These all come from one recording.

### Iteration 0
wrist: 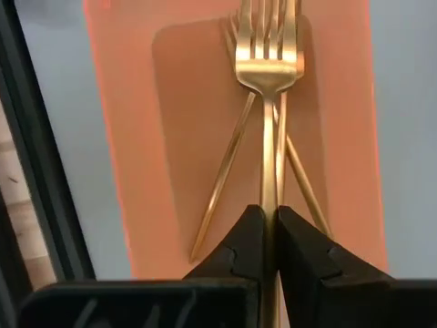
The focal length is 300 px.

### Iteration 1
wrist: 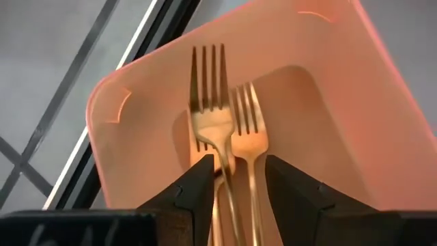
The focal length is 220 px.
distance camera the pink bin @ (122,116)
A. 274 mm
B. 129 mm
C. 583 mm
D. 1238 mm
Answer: B
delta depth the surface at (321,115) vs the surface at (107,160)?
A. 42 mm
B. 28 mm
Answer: B
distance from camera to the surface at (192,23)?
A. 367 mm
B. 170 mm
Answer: B
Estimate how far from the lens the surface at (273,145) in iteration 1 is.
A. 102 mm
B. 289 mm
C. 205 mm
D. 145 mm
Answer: D
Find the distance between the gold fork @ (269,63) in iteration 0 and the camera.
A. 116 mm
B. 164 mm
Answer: A
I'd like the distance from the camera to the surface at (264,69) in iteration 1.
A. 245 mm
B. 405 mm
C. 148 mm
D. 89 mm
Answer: C
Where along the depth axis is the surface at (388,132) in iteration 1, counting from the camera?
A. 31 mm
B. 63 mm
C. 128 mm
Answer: C
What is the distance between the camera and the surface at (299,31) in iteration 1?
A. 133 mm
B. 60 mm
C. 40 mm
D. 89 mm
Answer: A
